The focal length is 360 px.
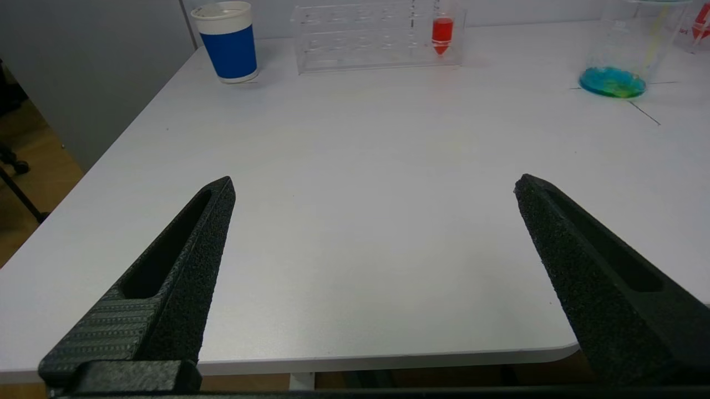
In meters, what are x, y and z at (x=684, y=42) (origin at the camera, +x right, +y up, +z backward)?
(0.479, 0.223, -0.512)

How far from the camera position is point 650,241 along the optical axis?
25.8cm

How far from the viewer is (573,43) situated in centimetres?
55.1

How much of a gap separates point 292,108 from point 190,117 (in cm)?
12.7

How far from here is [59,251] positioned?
0.940 ft

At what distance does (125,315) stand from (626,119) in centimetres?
47.0

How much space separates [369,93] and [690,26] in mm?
481

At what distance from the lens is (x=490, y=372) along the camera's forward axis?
21.7 cm

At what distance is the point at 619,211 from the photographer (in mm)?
281

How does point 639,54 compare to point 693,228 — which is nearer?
point 693,228

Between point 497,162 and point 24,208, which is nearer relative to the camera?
point 497,162

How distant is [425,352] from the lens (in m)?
0.208

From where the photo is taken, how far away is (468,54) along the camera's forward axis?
54.4cm

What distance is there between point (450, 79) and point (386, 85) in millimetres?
86

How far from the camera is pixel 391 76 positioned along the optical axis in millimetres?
498

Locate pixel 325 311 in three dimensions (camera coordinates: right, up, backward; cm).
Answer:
(-1.7, -7.4, -23.2)

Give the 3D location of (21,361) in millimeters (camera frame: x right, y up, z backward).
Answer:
(-204, -102, -220)

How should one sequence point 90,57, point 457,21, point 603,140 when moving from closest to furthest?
1. point 603,140
2. point 457,21
3. point 90,57

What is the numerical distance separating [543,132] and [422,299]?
0.245 metres

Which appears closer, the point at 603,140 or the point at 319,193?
the point at 319,193

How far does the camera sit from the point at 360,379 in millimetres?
219

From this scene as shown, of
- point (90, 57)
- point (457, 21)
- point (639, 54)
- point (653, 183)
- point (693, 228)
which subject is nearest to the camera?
point (693, 228)

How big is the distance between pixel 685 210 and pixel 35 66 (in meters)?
1.127
